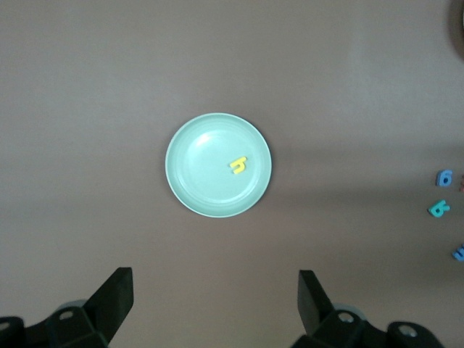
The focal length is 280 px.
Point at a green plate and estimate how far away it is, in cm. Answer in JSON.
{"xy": [203, 181], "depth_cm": 55.8}
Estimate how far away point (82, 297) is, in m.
0.605
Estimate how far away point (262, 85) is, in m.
0.531
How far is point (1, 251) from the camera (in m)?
0.583
